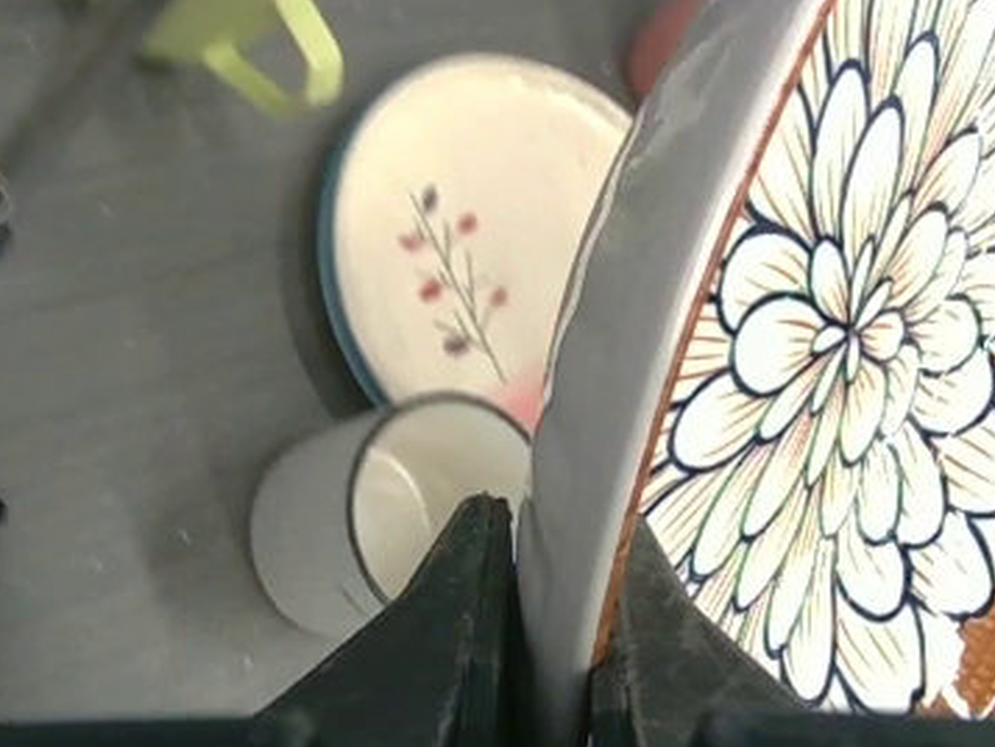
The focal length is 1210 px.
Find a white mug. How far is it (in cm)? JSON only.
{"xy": [363, 491], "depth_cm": 41.2}
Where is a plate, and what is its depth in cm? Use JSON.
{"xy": [480, 149], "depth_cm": 55.7}
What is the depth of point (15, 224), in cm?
45.1
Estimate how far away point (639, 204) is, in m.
0.101
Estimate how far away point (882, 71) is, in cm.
16.3
